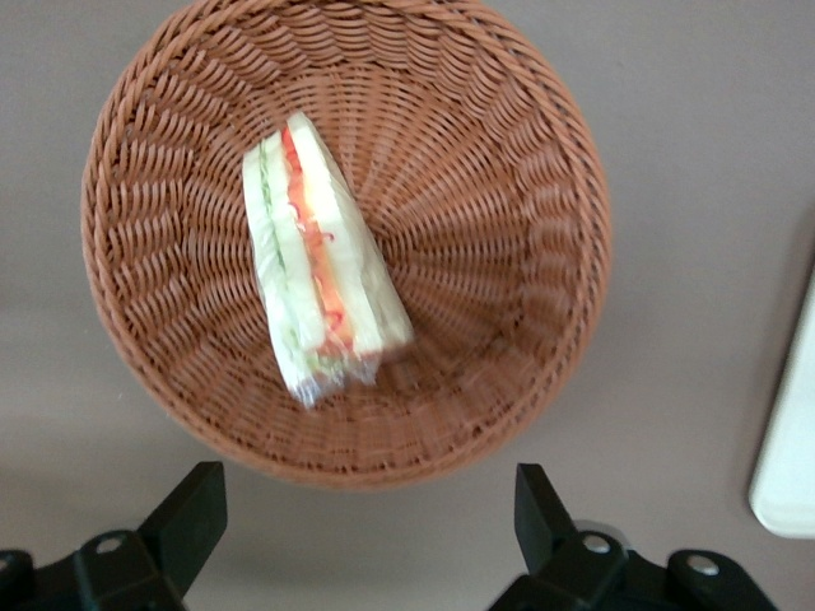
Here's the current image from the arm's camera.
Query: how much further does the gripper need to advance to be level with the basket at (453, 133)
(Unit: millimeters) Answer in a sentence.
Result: Along the tool axis, the basket at (453, 133) sits beyond the tool tip by 153 millimeters.
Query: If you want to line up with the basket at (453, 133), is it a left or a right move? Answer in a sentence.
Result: With the gripper as reference, the basket at (453, 133) sits to the right.
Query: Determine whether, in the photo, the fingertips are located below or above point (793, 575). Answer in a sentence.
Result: In the photo, the fingertips are above point (793, 575).
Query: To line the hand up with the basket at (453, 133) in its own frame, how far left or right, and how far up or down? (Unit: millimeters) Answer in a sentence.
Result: In the end effector's frame, pointing the fingers straight at the basket at (453, 133) calls for a shift of 38 millimeters to the right and 135 millimeters up.
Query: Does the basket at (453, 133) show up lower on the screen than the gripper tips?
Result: No.
